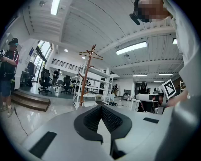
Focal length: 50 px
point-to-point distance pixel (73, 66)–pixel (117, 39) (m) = 7.4
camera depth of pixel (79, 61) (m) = 7.1
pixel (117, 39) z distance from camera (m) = 1.4
